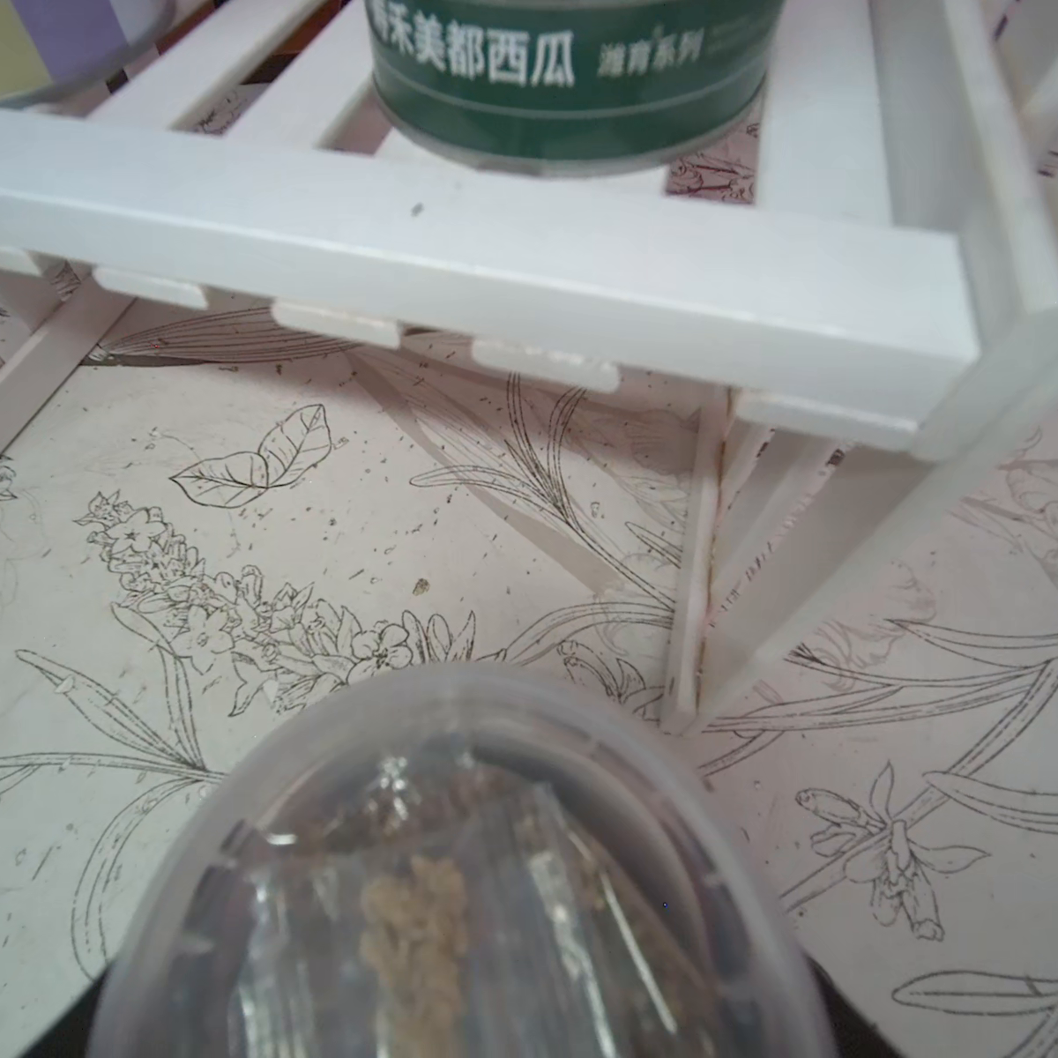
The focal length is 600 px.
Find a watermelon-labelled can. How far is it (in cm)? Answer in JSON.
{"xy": [528, 85], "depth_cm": 8.8}
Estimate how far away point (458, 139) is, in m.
0.098
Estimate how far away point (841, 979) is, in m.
0.147
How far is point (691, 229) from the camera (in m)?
0.073
